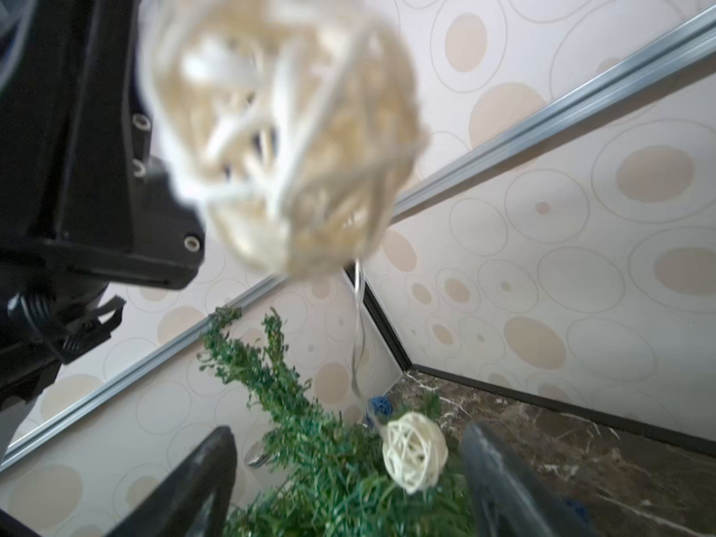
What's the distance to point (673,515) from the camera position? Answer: about 342 mm
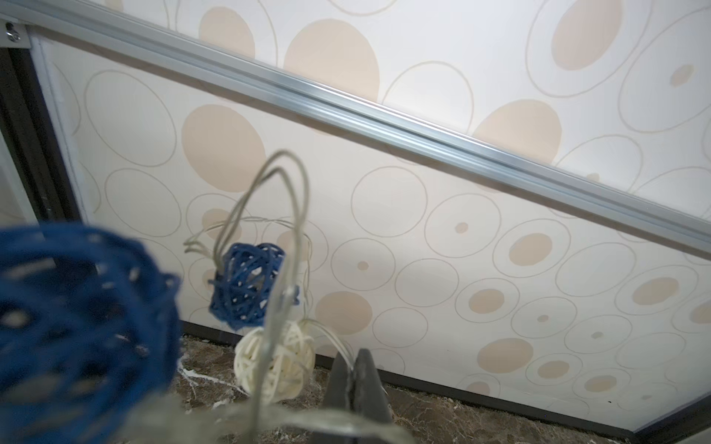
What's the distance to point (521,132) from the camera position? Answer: about 285 mm
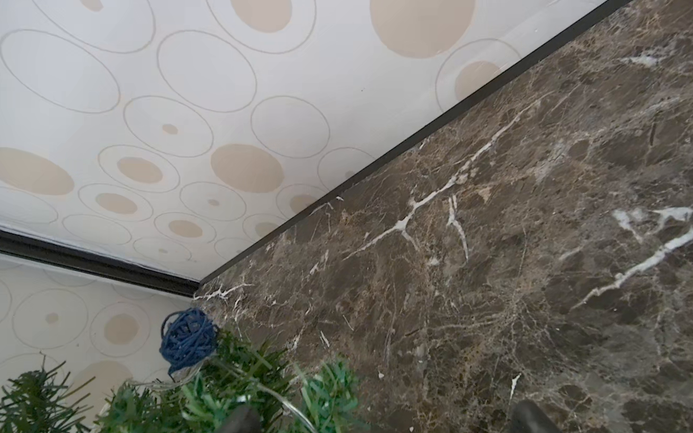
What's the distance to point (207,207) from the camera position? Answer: about 647 mm
